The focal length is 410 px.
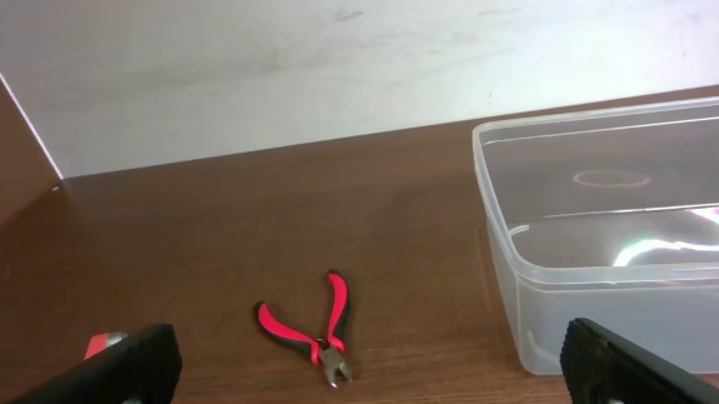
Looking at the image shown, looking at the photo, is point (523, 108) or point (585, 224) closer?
point (585, 224)

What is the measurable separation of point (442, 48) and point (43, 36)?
1.806 ft

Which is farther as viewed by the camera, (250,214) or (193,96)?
(193,96)

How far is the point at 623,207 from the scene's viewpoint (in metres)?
0.363

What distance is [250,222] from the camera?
18.44 inches

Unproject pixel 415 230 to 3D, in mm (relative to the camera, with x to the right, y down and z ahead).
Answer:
(56, 28, 399)

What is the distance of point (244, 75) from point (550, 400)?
534 millimetres

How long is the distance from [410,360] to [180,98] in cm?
51.4

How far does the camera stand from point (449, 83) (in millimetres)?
575

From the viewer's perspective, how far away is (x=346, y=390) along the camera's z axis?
0.883 ft

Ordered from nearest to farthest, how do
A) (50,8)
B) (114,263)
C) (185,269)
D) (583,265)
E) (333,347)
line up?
1. (333,347)
2. (583,265)
3. (185,269)
4. (114,263)
5. (50,8)

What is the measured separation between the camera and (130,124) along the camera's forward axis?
2.070ft

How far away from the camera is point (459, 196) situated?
1.423 ft

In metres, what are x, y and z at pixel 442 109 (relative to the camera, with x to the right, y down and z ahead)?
(0.122, -0.137, 0.596)

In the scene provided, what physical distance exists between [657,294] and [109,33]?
67.2 centimetres

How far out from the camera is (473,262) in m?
0.347

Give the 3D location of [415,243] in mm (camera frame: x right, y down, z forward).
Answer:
(53, 39, 382)

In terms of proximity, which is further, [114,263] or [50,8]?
[50,8]

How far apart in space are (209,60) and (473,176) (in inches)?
15.64

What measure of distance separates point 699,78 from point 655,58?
0.077m

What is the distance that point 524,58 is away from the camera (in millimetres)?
551

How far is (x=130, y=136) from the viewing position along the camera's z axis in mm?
641

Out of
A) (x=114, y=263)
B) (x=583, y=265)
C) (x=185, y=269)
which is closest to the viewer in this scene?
(x=583, y=265)
